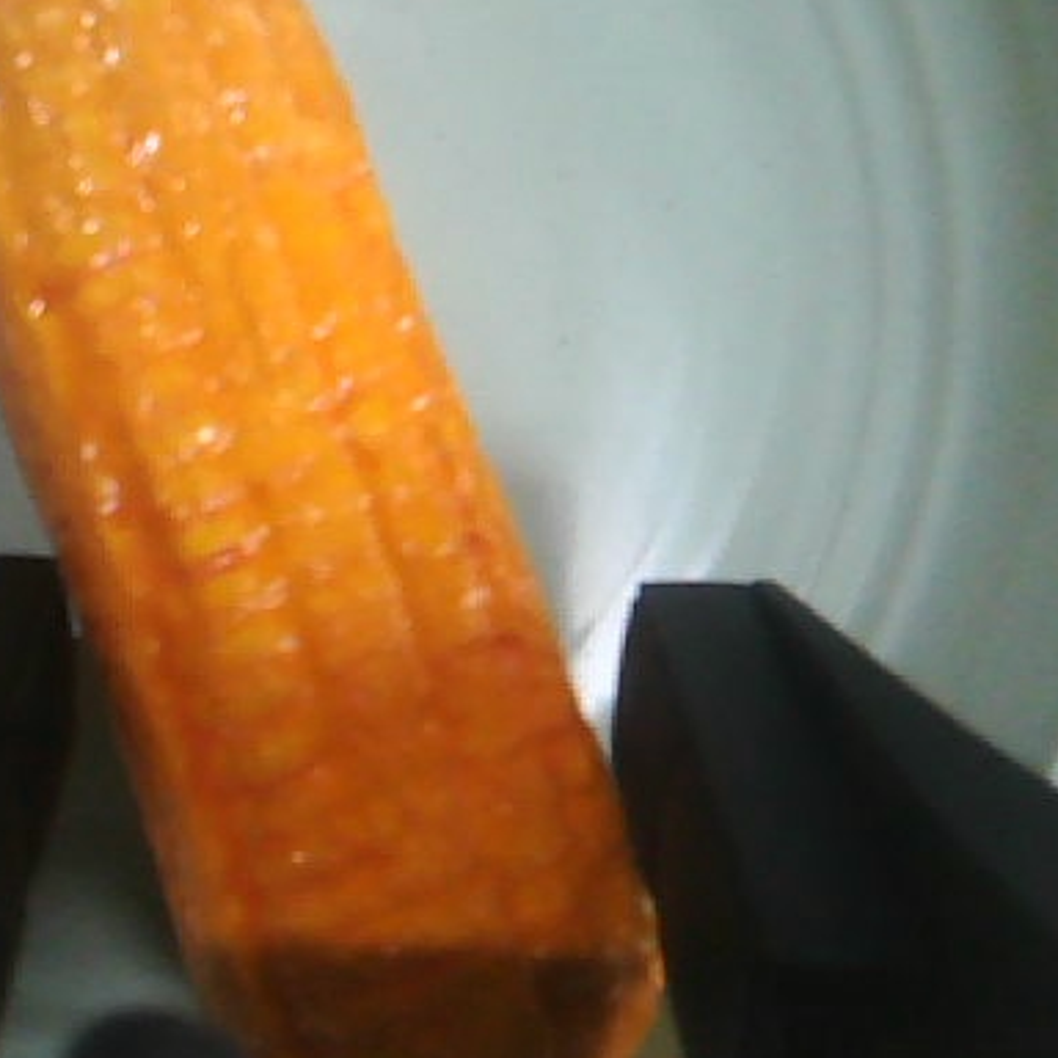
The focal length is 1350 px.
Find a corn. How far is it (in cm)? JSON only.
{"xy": [378, 797], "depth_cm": 10.6}
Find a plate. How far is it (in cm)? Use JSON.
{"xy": [753, 59], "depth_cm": 15.5}
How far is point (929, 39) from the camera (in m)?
0.150
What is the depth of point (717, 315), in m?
0.154
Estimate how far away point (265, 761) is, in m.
0.105
